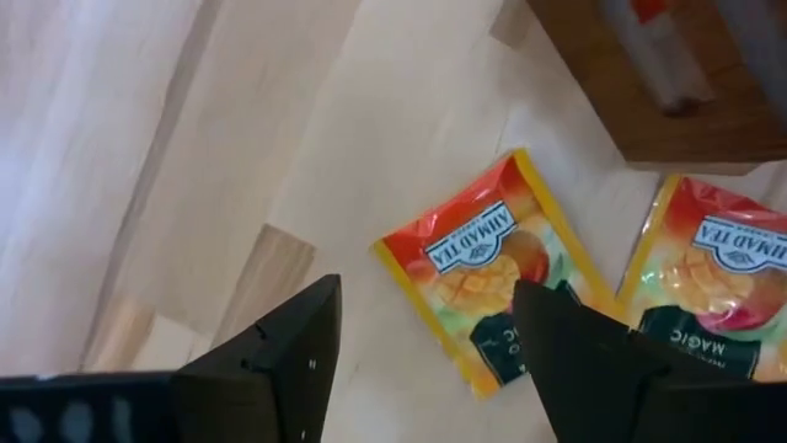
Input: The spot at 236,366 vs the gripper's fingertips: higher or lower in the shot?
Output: lower
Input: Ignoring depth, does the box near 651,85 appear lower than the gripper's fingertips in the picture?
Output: no
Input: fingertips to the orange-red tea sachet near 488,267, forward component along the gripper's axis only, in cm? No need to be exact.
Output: 4 centimeters
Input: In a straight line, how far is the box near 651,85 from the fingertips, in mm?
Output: 84 millimeters
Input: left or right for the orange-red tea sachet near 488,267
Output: right
